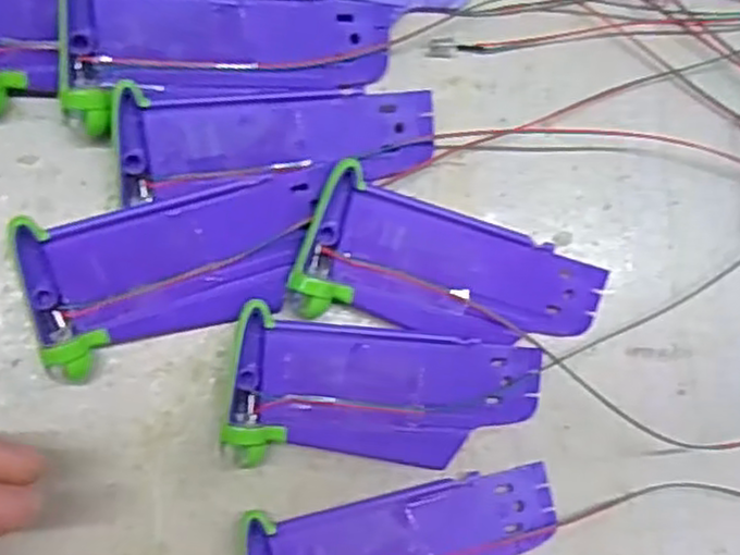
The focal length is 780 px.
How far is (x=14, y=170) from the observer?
218 mm

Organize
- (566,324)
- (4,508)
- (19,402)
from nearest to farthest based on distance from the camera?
(4,508), (19,402), (566,324)

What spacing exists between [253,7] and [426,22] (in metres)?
0.05

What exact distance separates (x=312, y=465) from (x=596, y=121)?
0.455 feet

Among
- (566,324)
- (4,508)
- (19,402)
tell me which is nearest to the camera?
(4,508)

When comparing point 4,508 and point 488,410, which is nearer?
point 4,508

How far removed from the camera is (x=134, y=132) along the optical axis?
8.34 inches

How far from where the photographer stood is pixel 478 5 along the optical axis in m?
0.24

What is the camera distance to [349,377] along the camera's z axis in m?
0.22

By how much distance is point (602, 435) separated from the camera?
23.8 centimetres

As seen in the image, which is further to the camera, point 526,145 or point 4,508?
point 526,145

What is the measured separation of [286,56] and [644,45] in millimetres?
115

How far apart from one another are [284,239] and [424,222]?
0.132 ft

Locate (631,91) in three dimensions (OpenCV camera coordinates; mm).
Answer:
(84, -60, 251)

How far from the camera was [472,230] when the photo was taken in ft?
0.74

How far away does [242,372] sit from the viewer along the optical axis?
214 mm

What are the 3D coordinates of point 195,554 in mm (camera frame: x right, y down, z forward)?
(-48, 76, 215)

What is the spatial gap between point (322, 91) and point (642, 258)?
0.11 metres

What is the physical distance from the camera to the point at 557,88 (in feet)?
0.81

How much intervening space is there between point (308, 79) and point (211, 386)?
92 mm

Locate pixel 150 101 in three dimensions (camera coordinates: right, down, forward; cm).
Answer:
(-5.9, -4.8, 21.2)

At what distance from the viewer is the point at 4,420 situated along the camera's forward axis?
211mm
